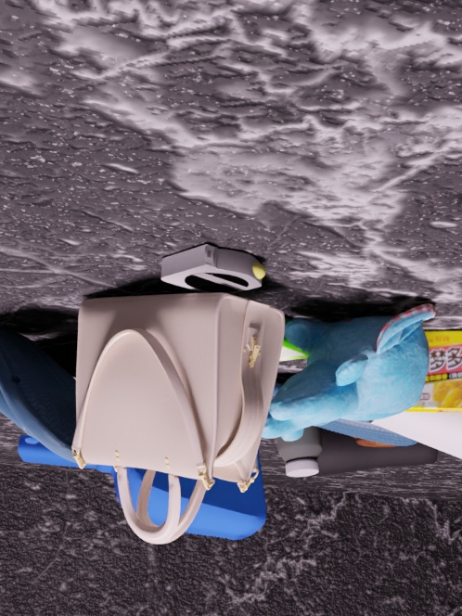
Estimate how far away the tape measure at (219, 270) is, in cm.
63.3
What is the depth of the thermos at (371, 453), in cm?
130.3
